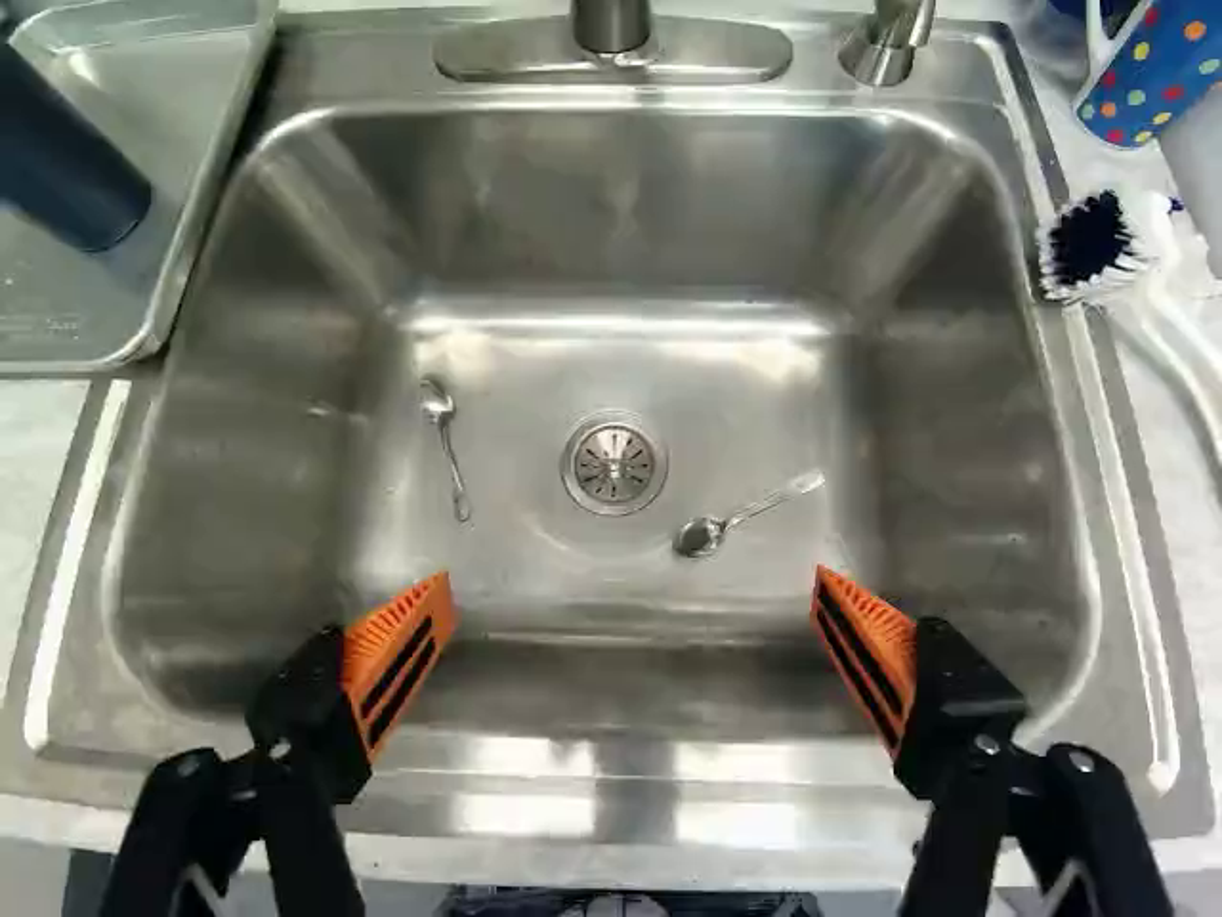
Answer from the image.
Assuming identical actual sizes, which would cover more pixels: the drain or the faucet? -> The faucet.
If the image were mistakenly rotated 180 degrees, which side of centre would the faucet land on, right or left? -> Left.
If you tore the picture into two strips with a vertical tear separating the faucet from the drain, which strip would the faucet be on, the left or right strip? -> Right.
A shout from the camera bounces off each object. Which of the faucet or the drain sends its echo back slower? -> The drain.
